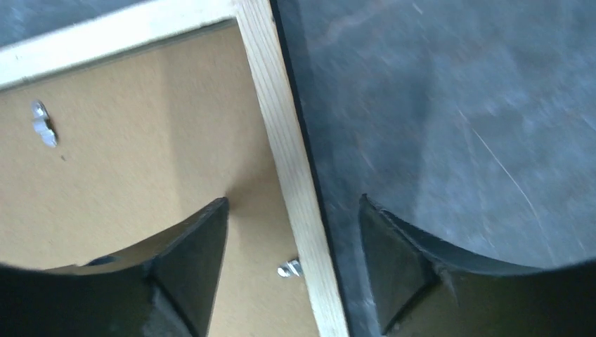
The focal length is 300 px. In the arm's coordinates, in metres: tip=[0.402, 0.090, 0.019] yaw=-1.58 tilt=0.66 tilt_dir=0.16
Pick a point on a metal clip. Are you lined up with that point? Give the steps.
Metal clip: pixel (42, 126)
Going straight down, the gripper lands at: (293, 203)
Offset right in the image ~ -0.133 m
Offset up in the image ~ 0.037 m
Image right, in the arm's axes = (cos(yaw), sin(yaw)) = (cos(-1.58), sin(-1.58)) = (-0.009, -1.000)
Image up, in the arm's axes = (-sin(yaw), cos(yaw)) = (1.000, -0.009)
Move = offset right * image right + offset up * image up = -0.133 * (-0.009, -1.000) + 0.037 * (1.000, -0.009) = (0.038, 0.133) m
Target = tip + move = (0.402, 0.090) + (0.038, 0.133) = (0.440, 0.223) m
Length of the move = sqrt(0.038**2 + 0.133**2) = 0.138 m
Lined up (within 0.02 m)? 0.138 >= 0.02, so no
